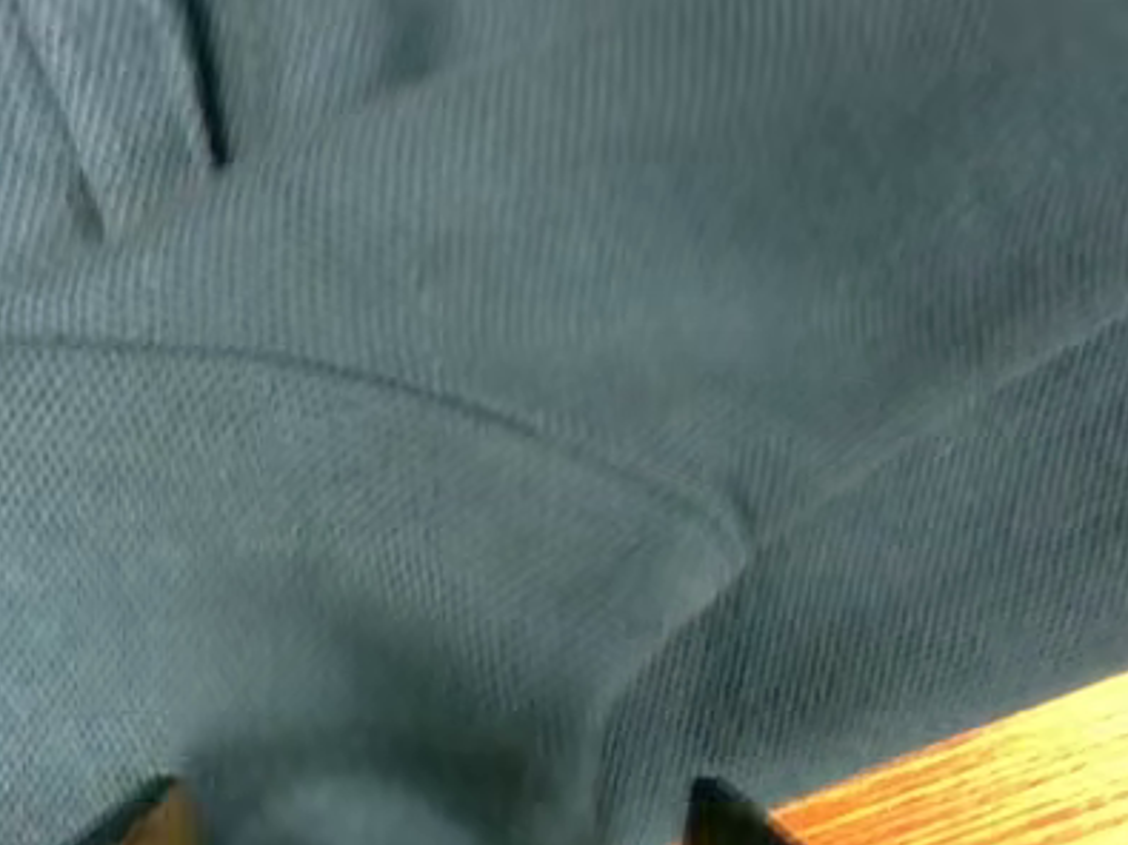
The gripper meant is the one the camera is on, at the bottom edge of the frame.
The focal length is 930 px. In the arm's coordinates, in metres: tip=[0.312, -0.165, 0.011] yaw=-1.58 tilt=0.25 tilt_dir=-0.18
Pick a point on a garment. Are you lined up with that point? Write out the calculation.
Garment: at (438, 409)
Going straight down, the gripper lands at: (431, 756)
Error right in the picture ≈ 0.001 m
Error up in the picture ≈ 0.040 m
Picture right, in the arm's axes = (cos(yaw), sin(yaw)) = (cos(-1.58), sin(-1.58)) = (-0.009, -1.000)
Picture up, in the arm's axes = (-sin(yaw), cos(yaw)) = (1.000, -0.009)
Move = error right × picture right + error up × picture up = 0.001 × (-0.009, -1.000) + 0.040 × (1.000, -0.009) = (0.040, -0.001) m
New position = tip + move = (0.312, -0.165) + (0.040, -0.001) = (0.352, -0.166) m
Length of the move = √(0.040² + (-0.001)²) = 0.040 m
Lined up (within 0.02 m)? 0.040 ≥ 0.02, so no
